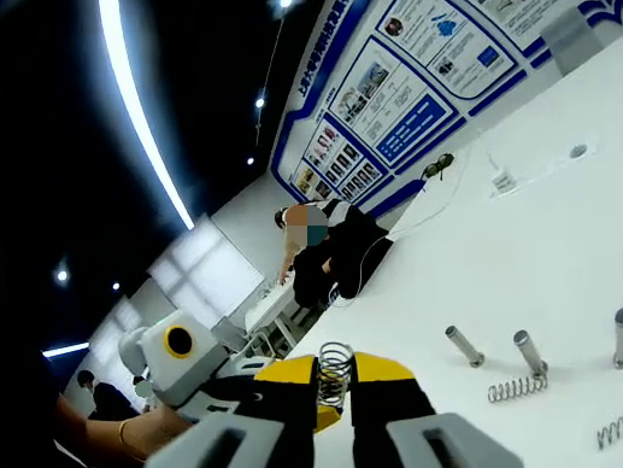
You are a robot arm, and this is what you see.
A straight line from the surface at (464, 89) to the surface at (206, 269) would be 4.75 metres long.
The surface at (474, 122) sits 1.74 metres from the camera.
The surface at (248, 197) and the surface at (323, 328) sit about 4.71 metres from each other.
The difference in camera distance, the surface at (464, 89) minus the surface at (323, 328), is 0.94 metres.
Of the surface at (452, 151) and the surface at (206, 269), the one in front from the camera's view is the surface at (452, 151).
In the comparison between the surface at (503, 115) and the surface at (248, 197), the closer to the camera is the surface at (503, 115).
